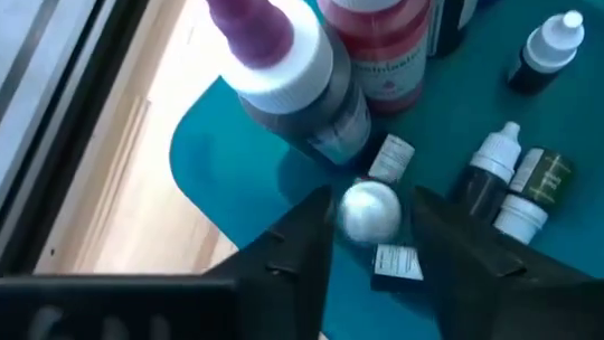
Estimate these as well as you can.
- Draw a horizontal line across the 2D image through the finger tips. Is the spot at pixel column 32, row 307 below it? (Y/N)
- Y.
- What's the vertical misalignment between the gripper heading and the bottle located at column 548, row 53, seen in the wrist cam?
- 4.1 cm up in the tool frame.
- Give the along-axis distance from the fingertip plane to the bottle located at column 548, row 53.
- Roughly 4.6 cm ahead of the tips.
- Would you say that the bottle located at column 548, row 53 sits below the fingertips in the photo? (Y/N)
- N.
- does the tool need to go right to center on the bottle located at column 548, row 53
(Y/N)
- Y
